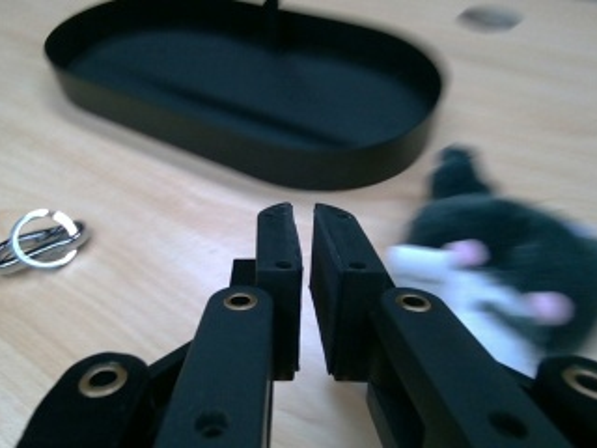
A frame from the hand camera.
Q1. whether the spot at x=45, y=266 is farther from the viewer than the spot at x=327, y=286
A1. Yes

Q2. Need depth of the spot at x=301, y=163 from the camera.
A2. 8.3 in

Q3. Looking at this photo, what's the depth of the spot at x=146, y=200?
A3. 8.7 in

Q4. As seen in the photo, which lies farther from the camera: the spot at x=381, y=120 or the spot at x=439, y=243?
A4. The spot at x=381, y=120

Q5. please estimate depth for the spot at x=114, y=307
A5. 6.9 in

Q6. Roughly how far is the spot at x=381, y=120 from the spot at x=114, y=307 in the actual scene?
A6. 7.6 in

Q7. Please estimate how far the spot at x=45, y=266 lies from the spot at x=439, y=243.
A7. 7.0 in

